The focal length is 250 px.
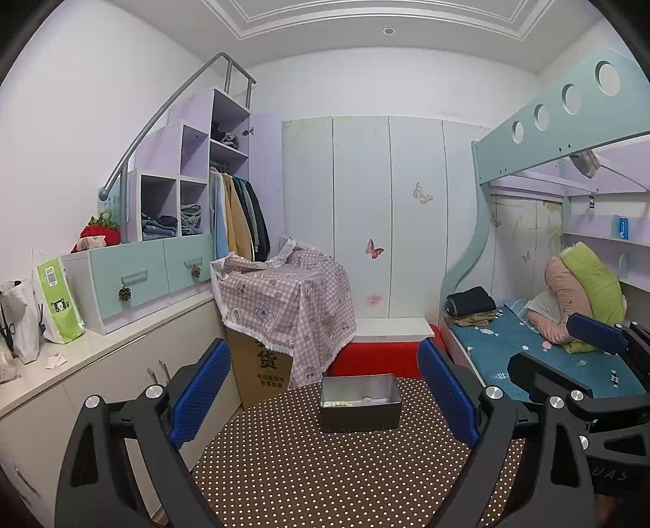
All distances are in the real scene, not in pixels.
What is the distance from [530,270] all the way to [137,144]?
2.555 meters

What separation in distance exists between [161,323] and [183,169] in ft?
3.073

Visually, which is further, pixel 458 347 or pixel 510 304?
pixel 510 304

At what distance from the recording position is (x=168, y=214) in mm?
1008

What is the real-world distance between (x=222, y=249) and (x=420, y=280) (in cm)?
131.6

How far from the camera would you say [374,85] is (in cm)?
148.5

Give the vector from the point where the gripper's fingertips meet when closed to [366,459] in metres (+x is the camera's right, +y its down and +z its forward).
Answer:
(0.065, 0.269, 0.189)

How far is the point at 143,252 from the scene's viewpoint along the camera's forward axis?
0.792 meters

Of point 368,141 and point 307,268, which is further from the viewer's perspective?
point 368,141

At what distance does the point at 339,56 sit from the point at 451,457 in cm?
236.4

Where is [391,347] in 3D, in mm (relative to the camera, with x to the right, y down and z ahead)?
(394, 456, 1453)

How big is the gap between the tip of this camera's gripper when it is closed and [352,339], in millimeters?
1455

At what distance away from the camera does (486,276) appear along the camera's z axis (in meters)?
1.581

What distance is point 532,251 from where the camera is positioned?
1.461 meters

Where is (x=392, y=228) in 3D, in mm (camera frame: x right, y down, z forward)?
(455, -304, 1669)

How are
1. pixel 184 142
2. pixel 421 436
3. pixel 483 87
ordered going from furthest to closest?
pixel 483 87, pixel 184 142, pixel 421 436

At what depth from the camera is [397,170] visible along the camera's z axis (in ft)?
5.209

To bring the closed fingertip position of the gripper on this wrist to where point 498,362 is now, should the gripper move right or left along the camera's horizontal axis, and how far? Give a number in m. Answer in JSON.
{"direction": "right", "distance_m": 0.836}

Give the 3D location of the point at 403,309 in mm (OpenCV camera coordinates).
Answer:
(562, 269, 1757)

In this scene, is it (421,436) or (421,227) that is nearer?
(421,436)

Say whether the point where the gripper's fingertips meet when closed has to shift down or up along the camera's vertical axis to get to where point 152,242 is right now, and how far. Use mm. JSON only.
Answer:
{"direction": "up", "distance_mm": 157}

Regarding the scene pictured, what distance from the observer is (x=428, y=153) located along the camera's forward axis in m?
1.521

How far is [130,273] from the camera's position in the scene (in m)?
0.727

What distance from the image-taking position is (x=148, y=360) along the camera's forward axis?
27.05 inches

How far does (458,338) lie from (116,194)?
6.247 feet

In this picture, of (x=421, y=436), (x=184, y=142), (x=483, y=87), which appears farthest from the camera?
(x=483, y=87)

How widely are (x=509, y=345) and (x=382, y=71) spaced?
2075 millimetres
